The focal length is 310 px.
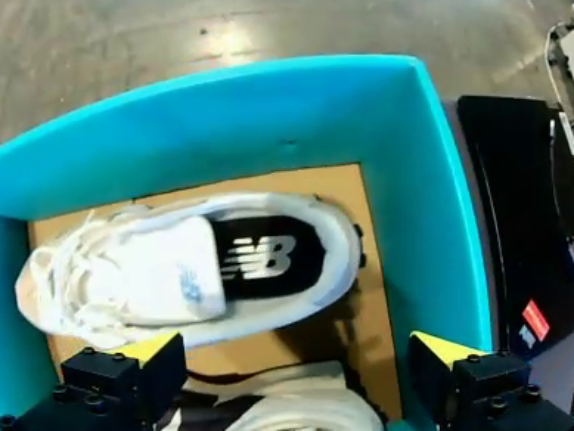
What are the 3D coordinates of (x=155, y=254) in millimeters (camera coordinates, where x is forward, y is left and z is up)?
(174, 79, -23)

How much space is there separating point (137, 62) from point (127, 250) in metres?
1.303

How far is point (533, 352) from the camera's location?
0.261 meters

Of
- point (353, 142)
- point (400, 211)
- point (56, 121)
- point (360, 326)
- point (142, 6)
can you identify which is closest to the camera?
point (56, 121)

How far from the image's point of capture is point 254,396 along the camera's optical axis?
0.687 ft

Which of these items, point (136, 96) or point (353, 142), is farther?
point (353, 142)

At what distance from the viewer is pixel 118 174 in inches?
8.26

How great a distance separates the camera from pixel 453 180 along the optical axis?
14.3cm

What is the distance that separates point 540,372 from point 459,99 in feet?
1.213

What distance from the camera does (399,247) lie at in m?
0.227

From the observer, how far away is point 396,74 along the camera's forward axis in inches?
6.17

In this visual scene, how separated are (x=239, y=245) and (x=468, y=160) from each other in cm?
26.0

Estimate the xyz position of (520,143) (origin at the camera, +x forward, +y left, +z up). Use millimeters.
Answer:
(294, -282, 90)

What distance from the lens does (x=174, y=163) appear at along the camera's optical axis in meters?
0.216

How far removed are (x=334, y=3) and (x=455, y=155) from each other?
149.9cm

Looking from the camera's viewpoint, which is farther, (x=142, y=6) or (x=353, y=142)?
(x=142, y=6)

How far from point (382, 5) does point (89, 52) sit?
1475 mm

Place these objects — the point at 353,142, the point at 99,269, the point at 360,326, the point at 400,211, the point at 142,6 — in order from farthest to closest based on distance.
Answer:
1. the point at 142,6
2. the point at 360,326
3. the point at 353,142
4. the point at 400,211
5. the point at 99,269

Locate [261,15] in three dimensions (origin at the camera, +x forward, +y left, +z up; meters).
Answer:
(1.207, 0.122, 0.913)

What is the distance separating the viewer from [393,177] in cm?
21.7

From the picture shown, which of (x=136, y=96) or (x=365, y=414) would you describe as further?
(x=365, y=414)

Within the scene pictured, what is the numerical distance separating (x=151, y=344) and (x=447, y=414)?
98mm

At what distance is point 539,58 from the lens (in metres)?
1.373
